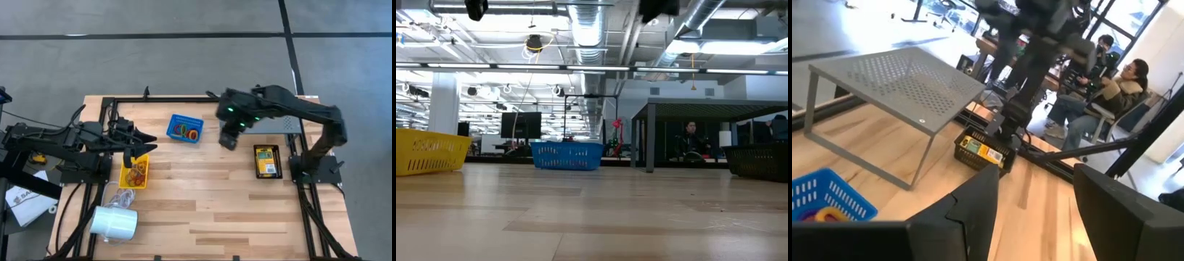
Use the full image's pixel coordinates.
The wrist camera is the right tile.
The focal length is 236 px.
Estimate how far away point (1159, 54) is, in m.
3.989
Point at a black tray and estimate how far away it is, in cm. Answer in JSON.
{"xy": [983, 151], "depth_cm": 63.7}
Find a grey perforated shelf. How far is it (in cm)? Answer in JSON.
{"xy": [899, 79], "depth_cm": 47.4}
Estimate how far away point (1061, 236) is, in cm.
56.0
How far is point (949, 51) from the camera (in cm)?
385.0
